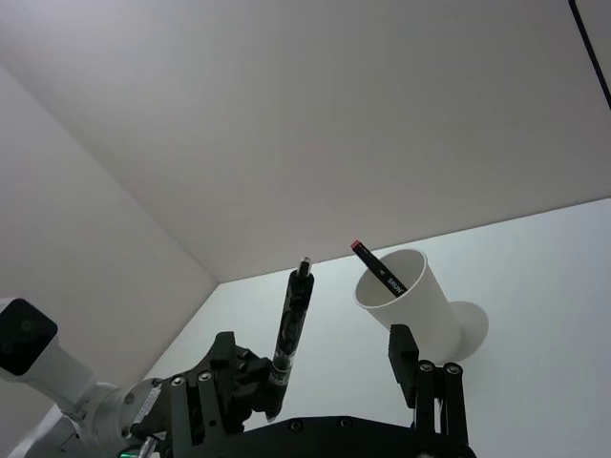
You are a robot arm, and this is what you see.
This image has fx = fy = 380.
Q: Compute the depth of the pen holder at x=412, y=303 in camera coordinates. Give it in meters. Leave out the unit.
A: 0.371
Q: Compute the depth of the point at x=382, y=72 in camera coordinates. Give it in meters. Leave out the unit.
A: 0.474
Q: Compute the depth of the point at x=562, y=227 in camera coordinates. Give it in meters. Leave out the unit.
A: 0.459
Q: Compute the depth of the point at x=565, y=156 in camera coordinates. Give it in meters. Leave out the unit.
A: 0.439
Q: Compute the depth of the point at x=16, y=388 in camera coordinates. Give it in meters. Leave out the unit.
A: 0.734
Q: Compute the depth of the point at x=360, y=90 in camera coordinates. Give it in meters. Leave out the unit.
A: 0.504
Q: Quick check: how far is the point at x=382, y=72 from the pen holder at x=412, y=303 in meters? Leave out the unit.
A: 0.291
